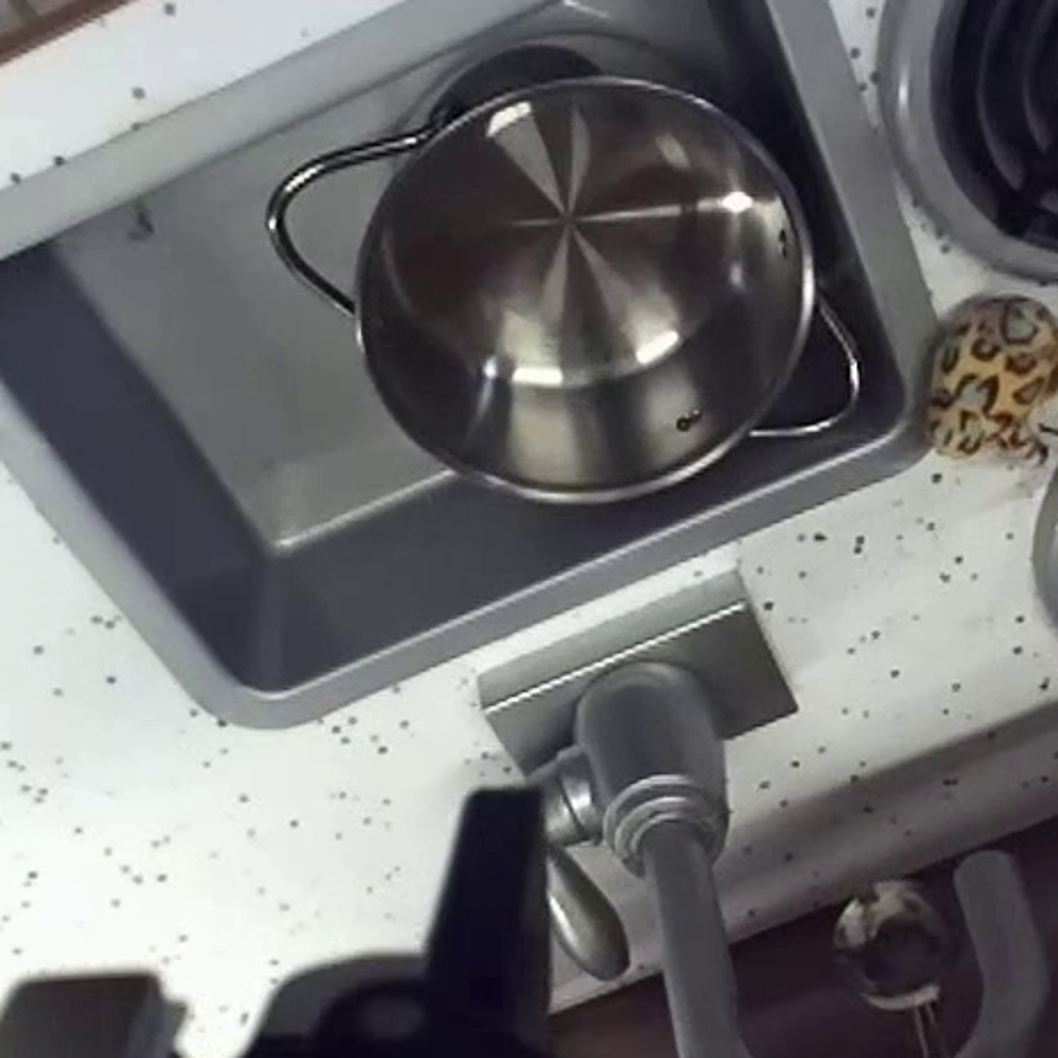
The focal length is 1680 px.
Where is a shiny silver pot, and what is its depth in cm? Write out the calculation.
Location: (588, 284)
Edges: (359, 337), (807, 247)
Span in the image = √((807 - 359)² + (337 - 247)²) = 457 px
True span ≈ 13.0 cm
Distance = focal length × true span / span in the image = 1680 × 13.0 / 457 = 47.8 cm
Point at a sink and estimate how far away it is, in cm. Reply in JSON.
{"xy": [177, 385], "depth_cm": 53.9}
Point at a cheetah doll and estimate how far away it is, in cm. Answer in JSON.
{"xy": [1008, 385], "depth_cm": 47.8}
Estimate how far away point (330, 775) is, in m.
0.559
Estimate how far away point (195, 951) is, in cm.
59.9
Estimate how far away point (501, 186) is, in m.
0.464
